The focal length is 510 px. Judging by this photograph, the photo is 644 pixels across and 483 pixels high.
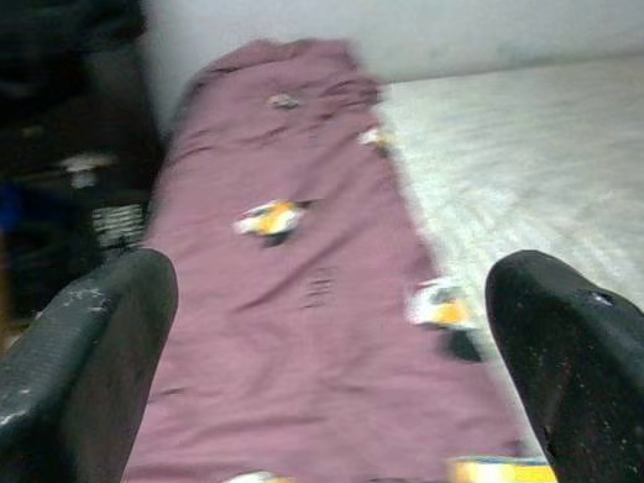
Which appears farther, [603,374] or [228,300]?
[228,300]

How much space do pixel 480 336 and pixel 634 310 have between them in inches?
20.92

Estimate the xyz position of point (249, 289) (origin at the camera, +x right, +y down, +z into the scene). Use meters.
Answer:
(-0.096, 0.064, 0.656)

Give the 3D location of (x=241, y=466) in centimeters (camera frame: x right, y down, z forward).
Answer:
(-7.0, 19.5, 43.0)

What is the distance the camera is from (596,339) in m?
0.069

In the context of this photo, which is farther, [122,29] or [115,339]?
[122,29]

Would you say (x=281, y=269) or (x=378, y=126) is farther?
(x=378, y=126)

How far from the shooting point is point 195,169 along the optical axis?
0.952m

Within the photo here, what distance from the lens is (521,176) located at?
0.888 metres

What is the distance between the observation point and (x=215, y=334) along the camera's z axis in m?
0.593

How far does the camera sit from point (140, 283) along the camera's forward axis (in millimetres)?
82

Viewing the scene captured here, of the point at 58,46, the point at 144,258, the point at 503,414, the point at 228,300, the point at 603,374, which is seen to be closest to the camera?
the point at 603,374

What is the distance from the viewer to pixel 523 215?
30.89 inches

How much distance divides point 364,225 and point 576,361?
0.676 metres

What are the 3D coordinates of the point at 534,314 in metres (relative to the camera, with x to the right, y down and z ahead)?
(0.036, 0.012, 0.085)

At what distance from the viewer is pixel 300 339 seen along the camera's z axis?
0.569 metres

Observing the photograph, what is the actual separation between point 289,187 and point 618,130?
2.193ft

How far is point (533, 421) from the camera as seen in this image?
3.42 inches

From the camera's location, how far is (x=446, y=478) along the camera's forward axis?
39.7 centimetres

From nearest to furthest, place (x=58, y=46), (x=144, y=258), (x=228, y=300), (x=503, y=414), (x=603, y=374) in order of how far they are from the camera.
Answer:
(x=603, y=374)
(x=144, y=258)
(x=503, y=414)
(x=228, y=300)
(x=58, y=46)

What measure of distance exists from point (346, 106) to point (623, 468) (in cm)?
112.5

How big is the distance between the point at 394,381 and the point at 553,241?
36.0cm

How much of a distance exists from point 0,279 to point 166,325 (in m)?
0.944
